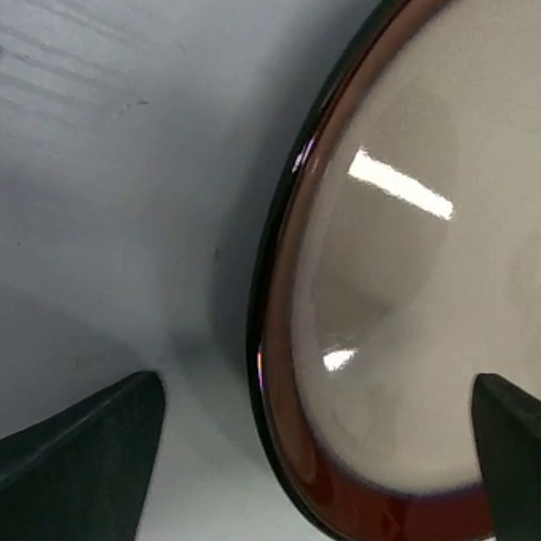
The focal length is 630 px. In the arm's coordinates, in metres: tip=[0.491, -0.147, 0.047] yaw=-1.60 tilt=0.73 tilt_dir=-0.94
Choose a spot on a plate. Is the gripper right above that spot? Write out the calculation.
Plate: pixel (517, 179)
Spot straight below the gripper: (297, 368)
Gap right in the image ≈ 0.075 m
Gap up in the image ≈ 0.037 m
Image right, in the arm's axes = (cos(yaw), sin(yaw)) = (cos(-1.60), sin(-1.60)) = (-0.029, -1.000)
Image up, in the arm's axes = (-sin(yaw), cos(yaw)) = (1.000, -0.029)
Move = gap right * image right + gap up * image up = 0.075 * (-0.029, -1.000) + 0.037 * (1.000, -0.029) = (0.035, -0.076) m
Target = tip + move = (0.491, -0.147) + (0.035, -0.076) = (0.526, -0.223) m
Length of the move = sqrt(0.035^2 + (-0.076)^2) = 0.084 m
Lined up (within 0.02 m)? 0.084 >= 0.02, so no
